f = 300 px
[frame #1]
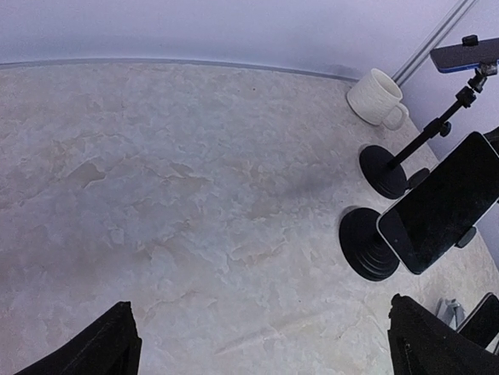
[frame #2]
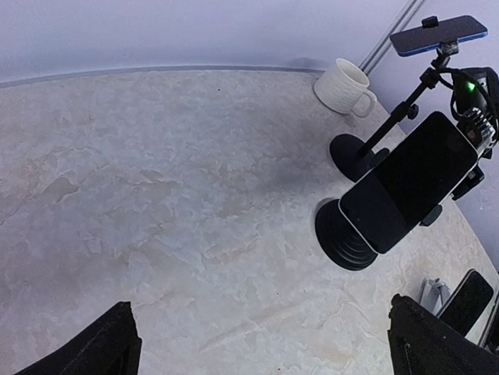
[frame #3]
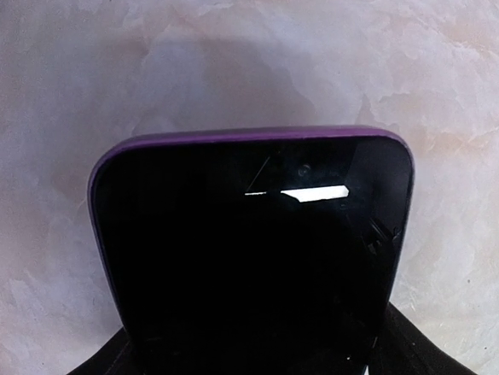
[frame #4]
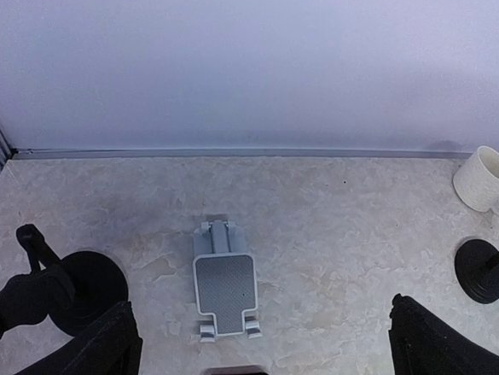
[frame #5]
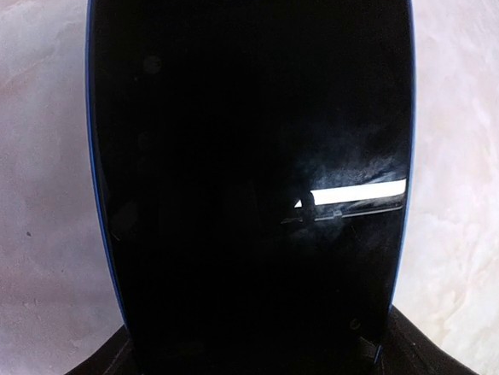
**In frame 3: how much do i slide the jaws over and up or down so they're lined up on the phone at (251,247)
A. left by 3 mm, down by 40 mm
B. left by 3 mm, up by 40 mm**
B

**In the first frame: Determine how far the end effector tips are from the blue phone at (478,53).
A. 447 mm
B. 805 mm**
A

